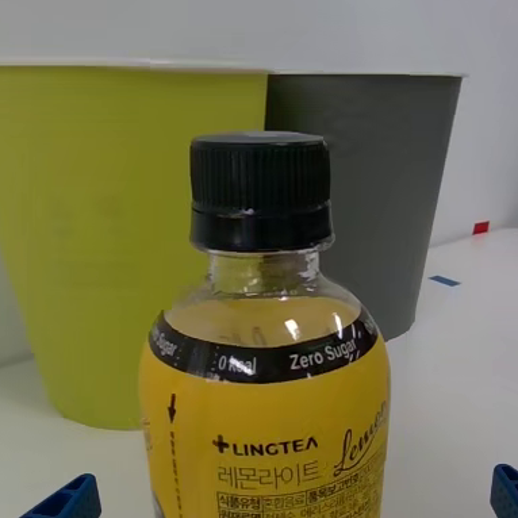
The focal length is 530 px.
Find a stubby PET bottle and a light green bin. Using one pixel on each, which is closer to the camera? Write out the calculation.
Stubby PET bottle: at (267, 494), depth ≈ 11.2 cm
Light green bin: at (104, 237), depth ≈ 30.3 cm
Comparison: 11.2 < 30.3
Closer: stubby PET bottle
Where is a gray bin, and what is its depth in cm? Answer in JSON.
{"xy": [375, 191], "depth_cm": 42.5}
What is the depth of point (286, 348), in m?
0.108
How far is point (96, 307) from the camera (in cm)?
32.6
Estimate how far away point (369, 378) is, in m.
0.116
